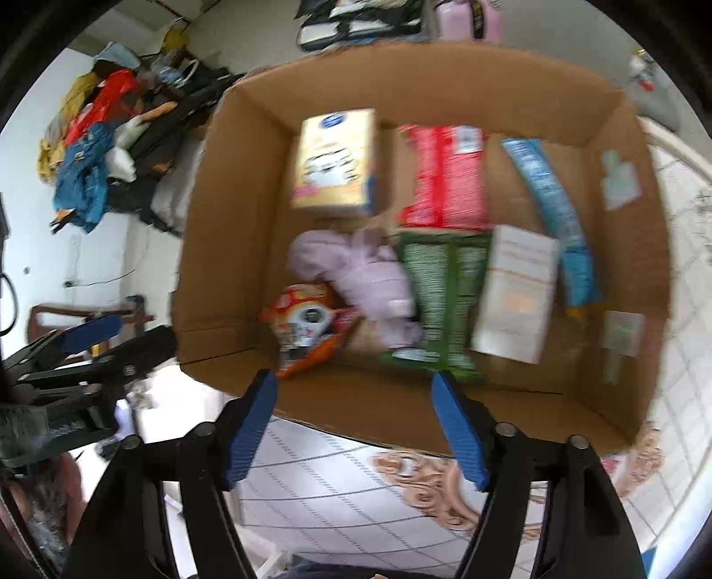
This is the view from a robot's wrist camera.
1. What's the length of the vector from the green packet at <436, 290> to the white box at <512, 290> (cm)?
Estimated: 6.7 centimetres.
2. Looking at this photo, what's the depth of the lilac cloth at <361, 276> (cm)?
19.7 centimetres or so.
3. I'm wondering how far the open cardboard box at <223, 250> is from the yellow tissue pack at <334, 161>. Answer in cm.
Best guess: 11.9 centimetres.
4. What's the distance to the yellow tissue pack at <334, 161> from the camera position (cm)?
I'd estimate 19.8 centimetres.
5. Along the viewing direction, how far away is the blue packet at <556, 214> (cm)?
16.5 centimetres, roughly.
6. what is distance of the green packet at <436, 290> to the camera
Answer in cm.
Somewhere near 17.9 centimetres.
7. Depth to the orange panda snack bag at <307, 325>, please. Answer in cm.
Maybe 19.6 centimetres.
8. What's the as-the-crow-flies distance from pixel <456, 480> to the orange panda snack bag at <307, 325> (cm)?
~21.2 centimetres
